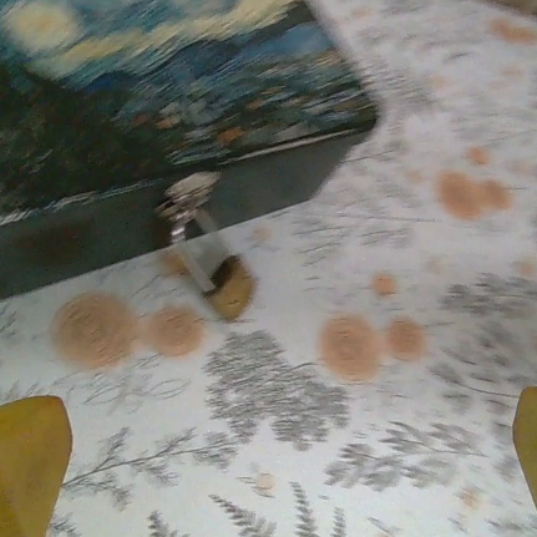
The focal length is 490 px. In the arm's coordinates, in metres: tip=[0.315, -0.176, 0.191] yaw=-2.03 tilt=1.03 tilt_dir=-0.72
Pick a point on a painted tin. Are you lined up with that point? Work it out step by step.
Painted tin: at (66, 89)
Going straight down, the gripper lands at: (152, 478)
Offset right in the picture ≈ -0.067 m
Offset up in the picture ≈ 0.142 m
Picture right, in the arm's axes = (cos(yaw), sin(yaw)) = (cos(-2.03), sin(-2.03)) = (-0.443, -0.896)
Picture up, in the arm's axes = (-sin(yaw), cos(yaw)) = (0.896, -0.443)
Move = offset right * picture right + offset up * picture up = -0.067 * (-0.443, -0.896) + 0.142 * (0.896, -0.443) = (0.157, -0.003) m
New position = tip + move = (0.315, -0.176) + (0.157, -0.003) = (0.472, -0.179) m
Length of the move = sqrt(0.157^2 + (-0.003)^2) = 0.157 m
Lined up (within 0.02 m)? 0.157 >= 0.02, so no
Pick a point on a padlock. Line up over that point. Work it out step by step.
Padlock: at (231, 288)
Going straight down, the gripper lands at: (152, 478)
Offset right in the picture ≈ 0.027 m
Offset up in the picture ≈ 0.092 m
Picture right, in the arm's axes = (cos(yaw), sin(yaw)) = (cos(-2.03), sin(-2.03)) = (-0.443, -0.896)
Picture up, in the arm's axes = (-sin(yaw), cos(yaw)) = (0.896, -0.443)
Move = offset right * picture right + offset up * picture up = 0.027 * (-0.443, -0.896) + 0.092 * (0.896, -0.443) = (0.070, -0.065) m
New position = tip + move = (0.315, -0.176) + (0.070, -0.065) = (0.385, -0.241) m
Length of the move = sqrt(0.070^2 + (-0.065)^2) = 0.096 m
Lined up before the move (within 0.02 m)? 0.096 >= 0.02, so no
